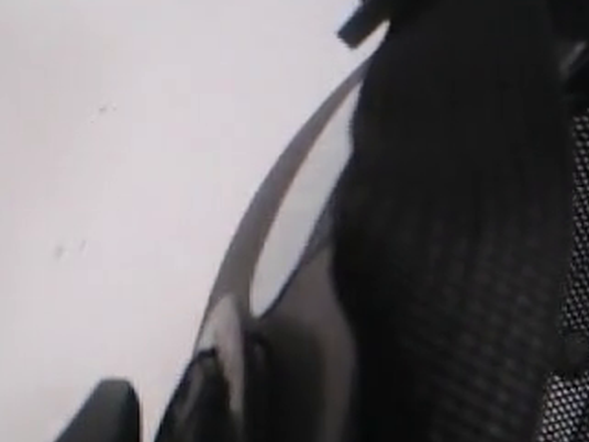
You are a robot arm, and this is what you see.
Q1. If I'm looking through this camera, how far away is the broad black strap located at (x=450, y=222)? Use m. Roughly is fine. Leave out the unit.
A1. 0.07

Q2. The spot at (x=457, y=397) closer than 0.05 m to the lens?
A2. No

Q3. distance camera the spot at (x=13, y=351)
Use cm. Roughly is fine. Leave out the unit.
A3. 79

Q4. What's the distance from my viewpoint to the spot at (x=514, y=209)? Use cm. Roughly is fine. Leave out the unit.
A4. 7

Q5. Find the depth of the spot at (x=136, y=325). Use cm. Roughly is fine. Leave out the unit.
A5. 76

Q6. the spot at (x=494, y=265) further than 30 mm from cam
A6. Yes

